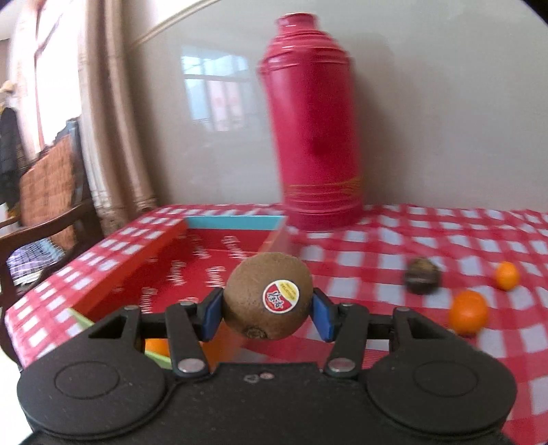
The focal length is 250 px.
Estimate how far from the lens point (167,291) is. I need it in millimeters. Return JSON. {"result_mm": 302}
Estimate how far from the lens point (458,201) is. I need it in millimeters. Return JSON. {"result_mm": 393}
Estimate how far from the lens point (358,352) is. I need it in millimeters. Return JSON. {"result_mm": 61}
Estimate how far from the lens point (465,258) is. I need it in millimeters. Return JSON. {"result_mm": 250}
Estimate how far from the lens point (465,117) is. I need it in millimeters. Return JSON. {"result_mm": 325}
